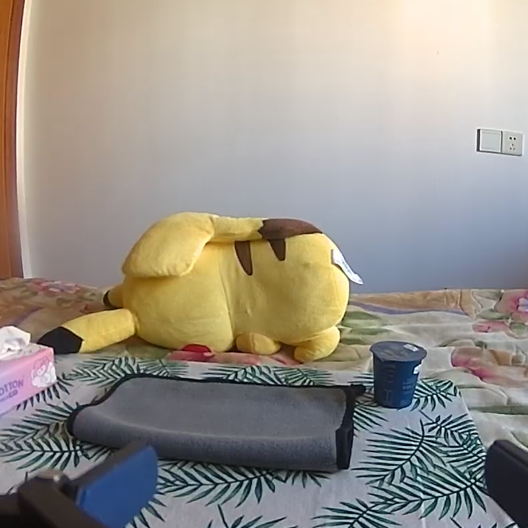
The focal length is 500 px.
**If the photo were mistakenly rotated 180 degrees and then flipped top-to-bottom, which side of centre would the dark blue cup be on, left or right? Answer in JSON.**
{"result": "left"}

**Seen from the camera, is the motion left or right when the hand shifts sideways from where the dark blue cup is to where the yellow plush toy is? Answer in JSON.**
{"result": "left"}

